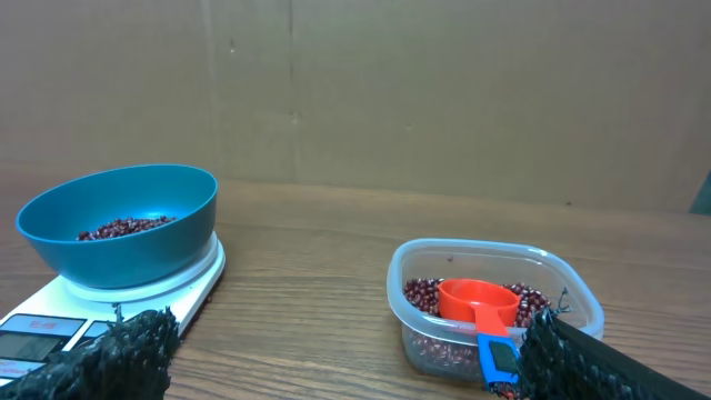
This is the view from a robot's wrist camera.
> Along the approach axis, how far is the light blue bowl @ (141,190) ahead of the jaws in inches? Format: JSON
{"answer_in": 12.3}
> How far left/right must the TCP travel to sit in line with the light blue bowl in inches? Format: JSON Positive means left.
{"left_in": 9.8}
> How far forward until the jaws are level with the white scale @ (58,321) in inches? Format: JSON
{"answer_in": 6.4}
